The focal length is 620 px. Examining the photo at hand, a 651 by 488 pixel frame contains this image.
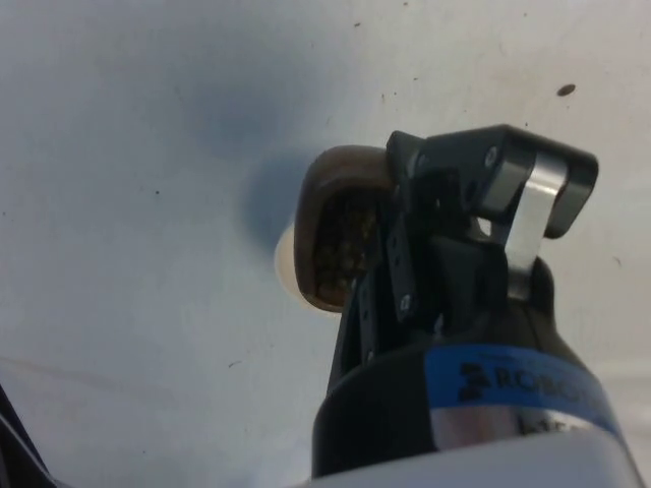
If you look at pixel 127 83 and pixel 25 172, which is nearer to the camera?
pixel 127 83

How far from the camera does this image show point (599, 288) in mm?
516

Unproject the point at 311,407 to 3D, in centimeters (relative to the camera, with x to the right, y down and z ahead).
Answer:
(-1.7, 16.1, 65.3)

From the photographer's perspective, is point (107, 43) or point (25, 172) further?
point (25, 172)

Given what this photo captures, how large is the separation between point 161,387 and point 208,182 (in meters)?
0.279

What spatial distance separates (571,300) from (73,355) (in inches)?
17.73

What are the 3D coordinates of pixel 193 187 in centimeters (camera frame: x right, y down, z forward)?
(-9.4, -4.7, 43.5)

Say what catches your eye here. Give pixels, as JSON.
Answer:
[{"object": "bowl", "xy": [286, 259]}, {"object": "cup", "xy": [341, 244]}]

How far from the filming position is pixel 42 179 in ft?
1.410

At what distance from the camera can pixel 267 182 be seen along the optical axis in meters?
0.432

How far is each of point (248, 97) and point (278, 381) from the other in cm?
32.4

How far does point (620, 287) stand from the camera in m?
0.515

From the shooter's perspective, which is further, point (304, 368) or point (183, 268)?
point (304, 368)

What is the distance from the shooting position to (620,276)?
505mm

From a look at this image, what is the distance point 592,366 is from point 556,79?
331 mm

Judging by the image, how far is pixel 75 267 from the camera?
495 mm

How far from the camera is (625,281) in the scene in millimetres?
509

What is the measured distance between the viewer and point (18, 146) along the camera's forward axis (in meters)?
0.410
